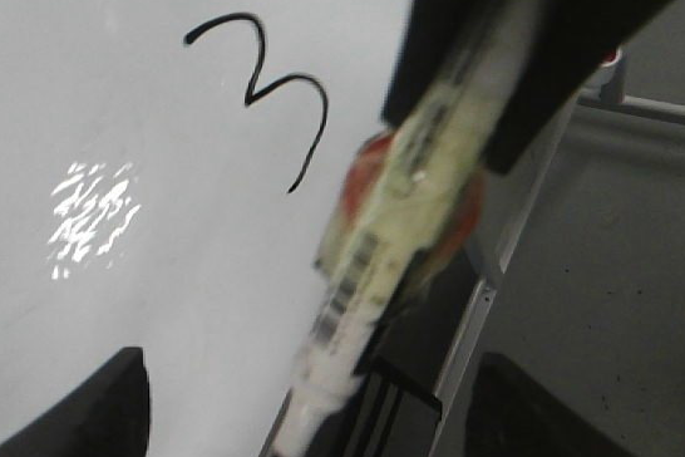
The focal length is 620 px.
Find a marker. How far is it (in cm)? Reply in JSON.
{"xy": [405, 190], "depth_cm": 11.3}
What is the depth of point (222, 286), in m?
0.263
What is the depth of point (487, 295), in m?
0.682
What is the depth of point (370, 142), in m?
0.131
